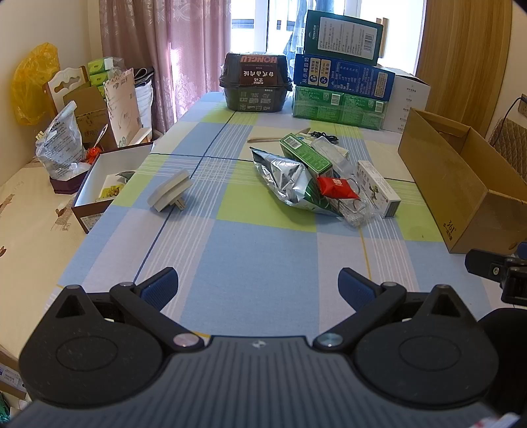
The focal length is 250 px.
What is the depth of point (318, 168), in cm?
37.4
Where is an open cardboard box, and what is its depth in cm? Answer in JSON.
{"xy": [461, 188], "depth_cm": 28.6}
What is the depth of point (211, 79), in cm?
147.5
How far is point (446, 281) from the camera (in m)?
0.270
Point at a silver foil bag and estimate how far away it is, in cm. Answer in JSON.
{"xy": [287, 178], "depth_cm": 38.7}
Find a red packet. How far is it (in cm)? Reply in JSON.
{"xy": [338, 188], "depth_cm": 34.3}
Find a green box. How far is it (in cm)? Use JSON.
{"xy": [305, 155], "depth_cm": 39.8}
